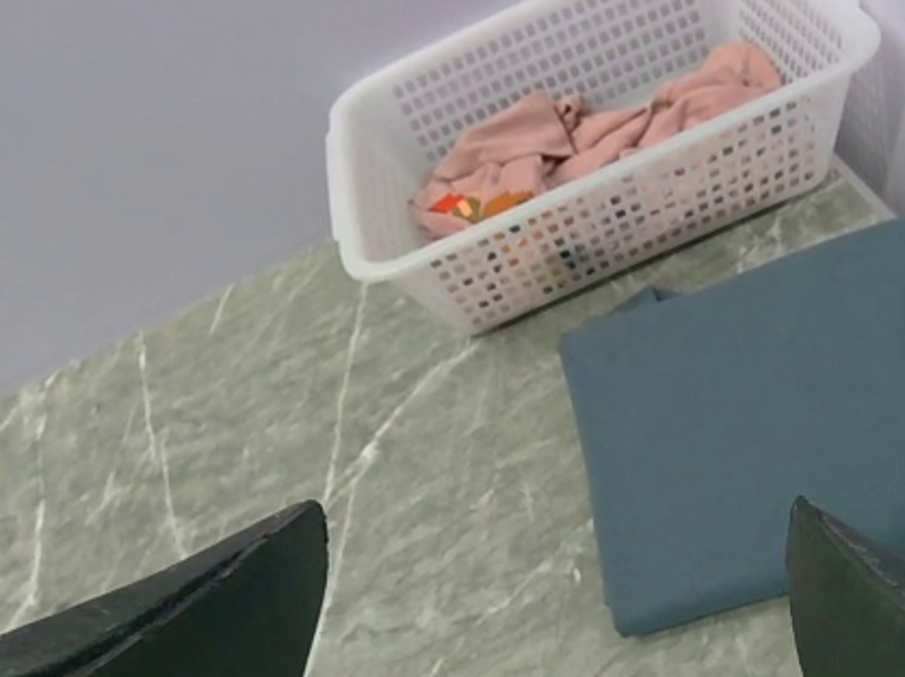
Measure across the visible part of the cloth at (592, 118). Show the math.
Actual span ≈ 27.9 cm
Opposite edges: (414, 198), (754, 46)
Span in the image = √((754 - 414)² + (198 - 46)²) = 372 px
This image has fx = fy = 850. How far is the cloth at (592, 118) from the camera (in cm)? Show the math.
Distance from the camera = focal length · actual span / span in the image = 850 · 27.9 / 372 = 63.8 cm
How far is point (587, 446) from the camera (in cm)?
48.1
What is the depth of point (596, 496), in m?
0.458
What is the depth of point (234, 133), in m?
0.668
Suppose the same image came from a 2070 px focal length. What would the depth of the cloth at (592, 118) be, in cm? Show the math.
Distance from the camera = focal length · actual span / span in the image = 2070 · 27.9 / 372 = 155.2 cm
